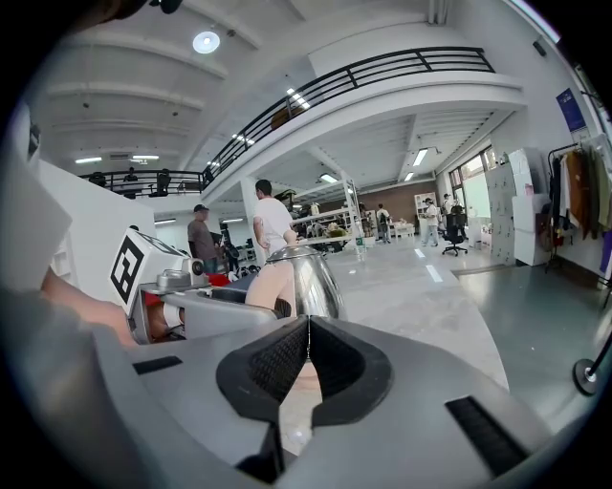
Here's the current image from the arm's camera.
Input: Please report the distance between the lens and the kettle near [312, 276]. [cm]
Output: Approximately 21.0 cm
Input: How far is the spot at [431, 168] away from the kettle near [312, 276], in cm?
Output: Approximately 650.2 cm
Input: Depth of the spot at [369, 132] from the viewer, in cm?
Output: Approximately 229.5 cm
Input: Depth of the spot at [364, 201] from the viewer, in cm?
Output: Approximately 498.1 cm
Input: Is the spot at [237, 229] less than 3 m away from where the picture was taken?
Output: No
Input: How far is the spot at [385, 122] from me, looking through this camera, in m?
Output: Approximately 1.984 m
